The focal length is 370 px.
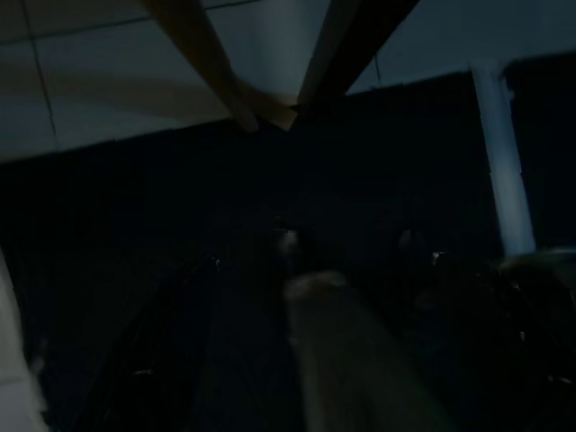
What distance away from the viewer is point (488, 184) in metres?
0.649

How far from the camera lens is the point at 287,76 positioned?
61.0 cm

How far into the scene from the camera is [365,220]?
623mm

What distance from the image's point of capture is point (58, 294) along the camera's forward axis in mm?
604

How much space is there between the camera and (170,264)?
0.614 meters

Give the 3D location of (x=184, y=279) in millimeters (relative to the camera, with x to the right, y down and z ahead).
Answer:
(-27, 16, 92)

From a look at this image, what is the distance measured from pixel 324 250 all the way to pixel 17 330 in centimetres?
52.8

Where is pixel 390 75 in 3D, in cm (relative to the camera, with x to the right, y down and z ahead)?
(16.7, -24.0, 62.4)

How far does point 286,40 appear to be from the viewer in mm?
609

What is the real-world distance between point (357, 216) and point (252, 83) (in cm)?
28.6

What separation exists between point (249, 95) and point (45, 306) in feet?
1.612

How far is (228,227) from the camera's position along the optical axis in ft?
2.009

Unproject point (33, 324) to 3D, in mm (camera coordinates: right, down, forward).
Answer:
(-433, 183, 602)

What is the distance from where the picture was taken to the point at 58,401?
0.608 meters

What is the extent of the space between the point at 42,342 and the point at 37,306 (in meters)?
0.061

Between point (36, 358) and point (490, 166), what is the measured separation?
2.781ft

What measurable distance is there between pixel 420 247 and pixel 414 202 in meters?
0.080

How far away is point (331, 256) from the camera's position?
61.8 centimetres
